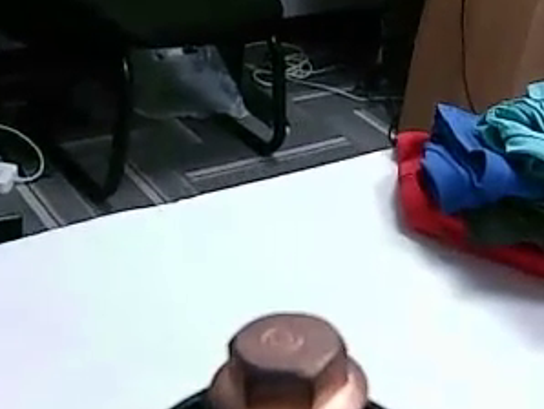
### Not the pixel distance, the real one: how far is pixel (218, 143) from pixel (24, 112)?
0.393 meters or so.

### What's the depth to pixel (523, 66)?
I'd say 1.622 meters.

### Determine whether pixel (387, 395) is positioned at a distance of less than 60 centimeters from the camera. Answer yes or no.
Yes

